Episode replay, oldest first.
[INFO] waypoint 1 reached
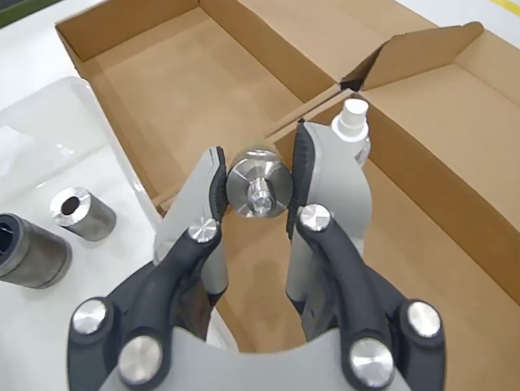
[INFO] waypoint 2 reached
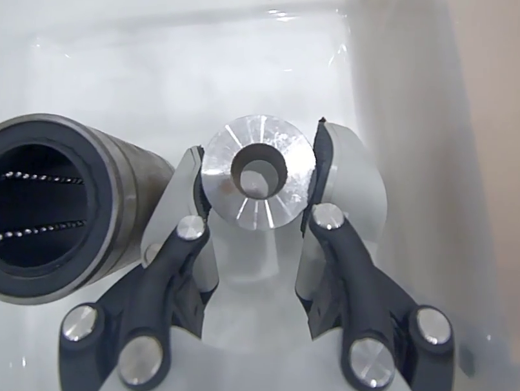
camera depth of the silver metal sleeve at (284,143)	10 centimetres
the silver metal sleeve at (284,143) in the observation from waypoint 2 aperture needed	4 centimetres
